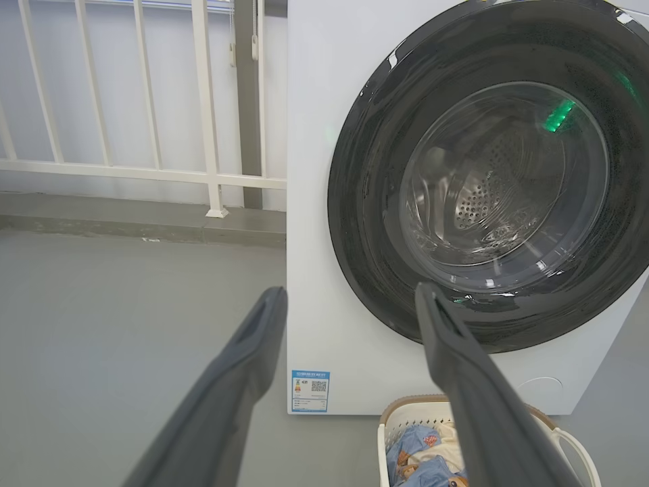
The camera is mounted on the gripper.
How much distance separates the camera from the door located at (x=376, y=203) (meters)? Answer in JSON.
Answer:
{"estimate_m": 0.419}
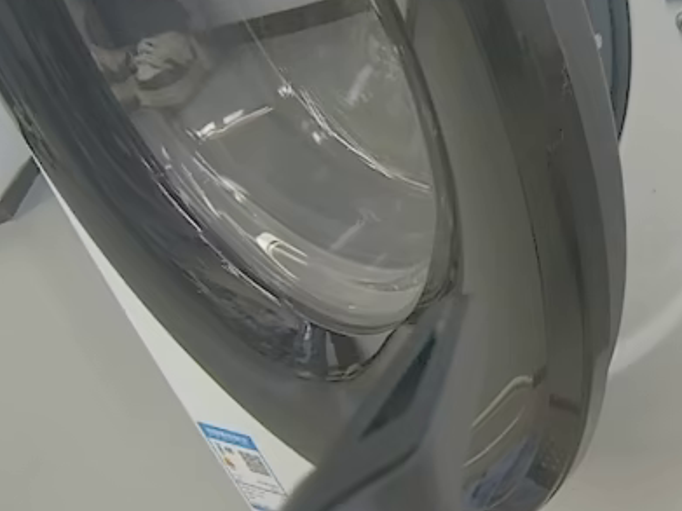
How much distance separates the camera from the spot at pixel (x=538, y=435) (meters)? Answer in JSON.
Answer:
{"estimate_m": 0.284}
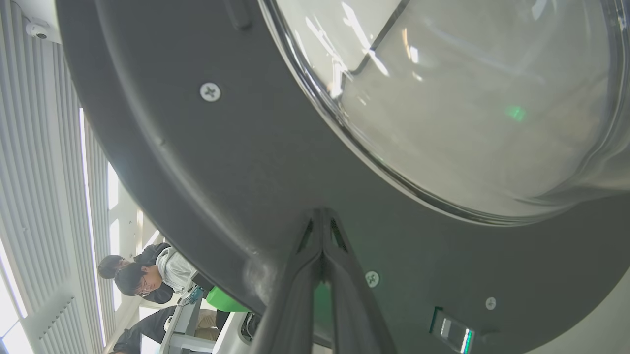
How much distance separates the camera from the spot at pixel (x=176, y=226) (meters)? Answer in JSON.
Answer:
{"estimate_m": 0.090}
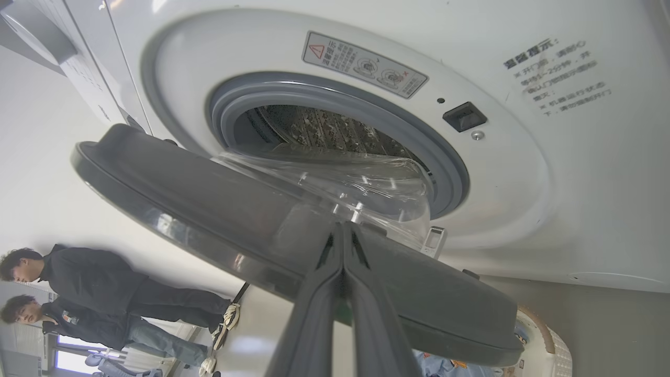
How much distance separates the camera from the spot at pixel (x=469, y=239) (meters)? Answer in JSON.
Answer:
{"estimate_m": 0.373}
